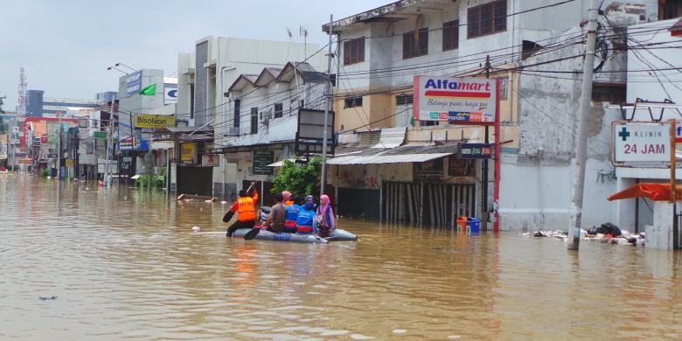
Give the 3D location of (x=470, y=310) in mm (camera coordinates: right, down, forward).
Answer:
(1780, 1923, 11383)

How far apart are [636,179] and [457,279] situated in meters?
16.2

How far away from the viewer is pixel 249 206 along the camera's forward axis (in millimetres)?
22156

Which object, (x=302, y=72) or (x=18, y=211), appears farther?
(x=302, y=72)

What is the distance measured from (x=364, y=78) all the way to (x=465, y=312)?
27812 millimetres

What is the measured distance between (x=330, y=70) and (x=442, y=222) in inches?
403

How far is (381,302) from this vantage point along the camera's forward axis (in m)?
11.9

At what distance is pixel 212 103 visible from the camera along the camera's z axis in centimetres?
5866

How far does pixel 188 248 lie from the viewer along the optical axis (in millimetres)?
19781

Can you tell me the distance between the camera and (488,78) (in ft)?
91.1

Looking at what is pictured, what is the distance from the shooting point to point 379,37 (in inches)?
1496

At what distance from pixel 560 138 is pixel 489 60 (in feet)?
12.2

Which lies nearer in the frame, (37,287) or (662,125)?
(37,287)

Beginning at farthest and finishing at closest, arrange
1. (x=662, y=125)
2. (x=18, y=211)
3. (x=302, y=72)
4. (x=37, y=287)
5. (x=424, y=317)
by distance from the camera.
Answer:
(x=302, y=72) > (x=18, y=211) > (x=662, y=125) > (x=37, y=287) > (x=424, y=317)

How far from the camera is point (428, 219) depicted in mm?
32531

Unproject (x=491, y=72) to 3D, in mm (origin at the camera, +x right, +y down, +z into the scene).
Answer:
(5420, -3535, 29844)

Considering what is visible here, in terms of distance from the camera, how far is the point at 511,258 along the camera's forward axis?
19172 mm

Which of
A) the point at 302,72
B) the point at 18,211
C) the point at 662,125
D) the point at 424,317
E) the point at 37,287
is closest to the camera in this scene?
the point at 424,317

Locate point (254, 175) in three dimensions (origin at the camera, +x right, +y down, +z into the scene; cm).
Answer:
(-498, 28, 4756)

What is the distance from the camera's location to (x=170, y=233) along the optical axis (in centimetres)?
2489

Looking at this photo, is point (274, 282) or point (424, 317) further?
point (274, 282)

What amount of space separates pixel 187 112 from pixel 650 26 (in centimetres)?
4179

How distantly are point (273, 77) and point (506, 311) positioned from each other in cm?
3604
